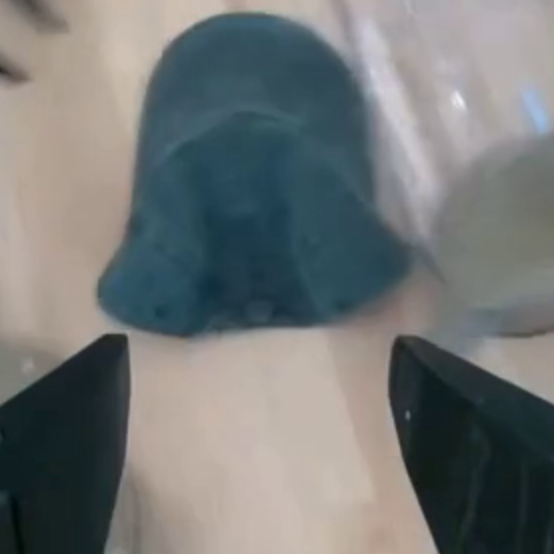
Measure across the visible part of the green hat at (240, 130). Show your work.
Real size ~ 20.2 cm
Opposite edges: (230, 14), (257, 325)
Apparent size = sqrt((257 - 230)**2 + (325 - 14)**2) = 312 px
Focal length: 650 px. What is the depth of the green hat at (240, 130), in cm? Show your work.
Distance from the camera = focal length * real size / apparent size = 650 * 20.2 / 312 = 42.1 cm
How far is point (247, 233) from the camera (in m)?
0.41
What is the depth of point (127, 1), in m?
0.49
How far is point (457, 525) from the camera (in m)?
0.09
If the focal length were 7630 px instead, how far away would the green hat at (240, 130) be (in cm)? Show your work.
Distance from the camera = focal length * real size / apparent size = 7630 * 20.2 / 312 = 494.0 cm
